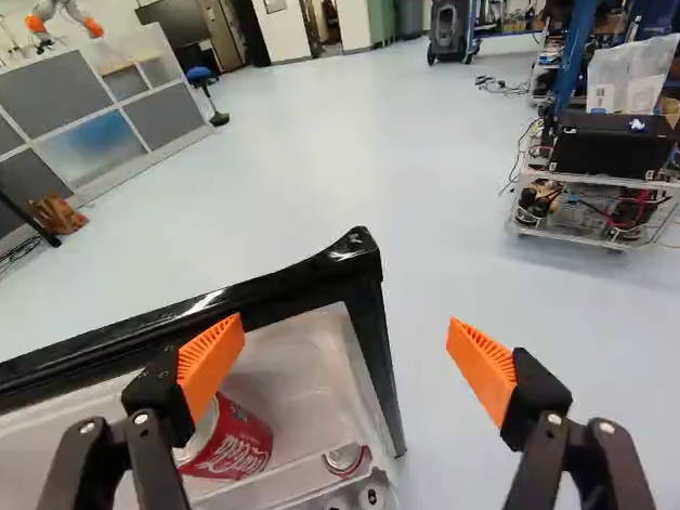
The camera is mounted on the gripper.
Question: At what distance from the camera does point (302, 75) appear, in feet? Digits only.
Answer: 17.9

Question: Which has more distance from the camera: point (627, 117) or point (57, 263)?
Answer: point (57, 263)

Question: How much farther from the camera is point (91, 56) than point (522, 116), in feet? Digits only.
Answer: 1.5

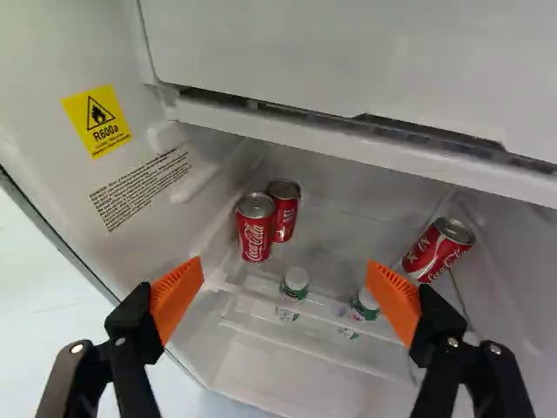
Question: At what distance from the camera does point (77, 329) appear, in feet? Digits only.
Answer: 1.8

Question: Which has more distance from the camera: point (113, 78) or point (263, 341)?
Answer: point (263, 341)

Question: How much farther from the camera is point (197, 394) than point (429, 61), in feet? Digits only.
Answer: 1.3

